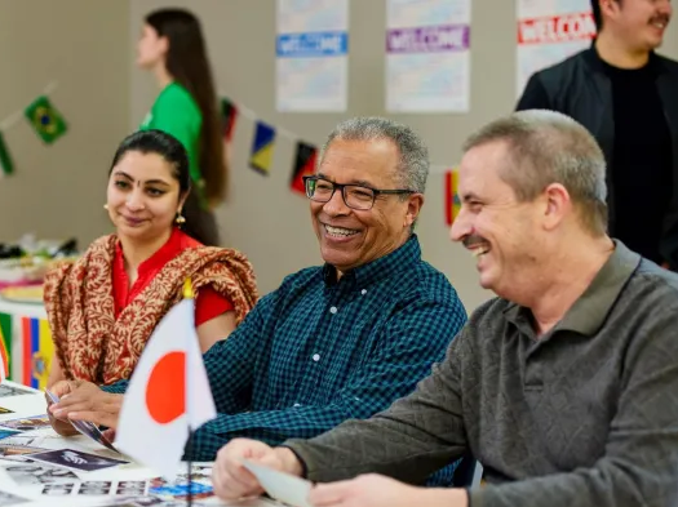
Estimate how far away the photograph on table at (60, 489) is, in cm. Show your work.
Opposite edges: (41, 489), (74, 488)
Actual size ≈ 5.2 cm
Size in pixels = √((74 − 41)² + (489 − 488)²) = 33 px
Focal length ≈ 1350 px
Depth = focal length × actual size ÷ size in pixels = 1350 × 5.2 ÷ 33 = 212.7 cm
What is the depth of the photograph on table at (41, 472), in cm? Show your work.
Opposite edges: (8, 475), (74, 472)
Actual size ≈ 10.9 cm
Size in pixels = √((74 − 8)² + (475 − 472)²) = 66 px
Depth = focal length × actual size ÷ size in pixels = 1350 × 10.9 ÷ 66 = 223.0 cm
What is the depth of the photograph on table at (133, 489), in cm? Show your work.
Opposite edges: (115, 488), (146, 488)
Actual size ≈ 4.9 cm
Size in pixels = 146 − 115 = 31 px
Depth = focal length × actual size ÷ size in pixels = 1350 × 4.9 ÷ 31 = 213.4 cm
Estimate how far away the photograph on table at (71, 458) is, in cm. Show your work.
Opposite edges: (29, 456), (126, 463)
Actual size ≈ 17.0 cm
Size in pixels = √((126 − 29)² + (463 − 456)²) = 97 px
Depth = focal length × actual size ÷ size in pixels = 1350 × 17.0 ÷ 97 = 236.6 cm
